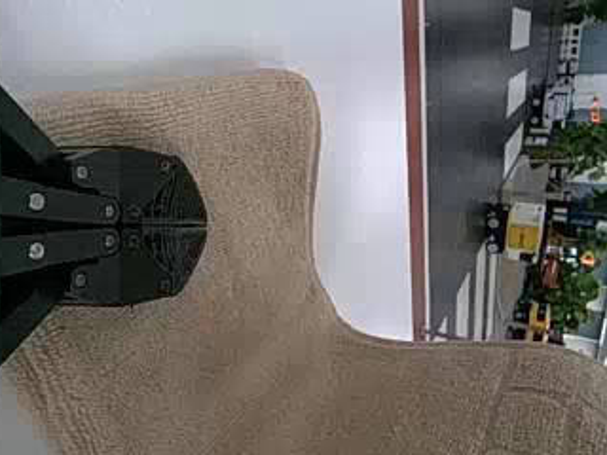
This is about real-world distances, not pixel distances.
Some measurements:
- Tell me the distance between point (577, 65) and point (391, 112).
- 14.82 m
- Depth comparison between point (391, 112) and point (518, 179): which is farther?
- point (518, 179)
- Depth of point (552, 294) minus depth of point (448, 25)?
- 5.85 m
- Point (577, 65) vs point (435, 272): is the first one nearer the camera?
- no
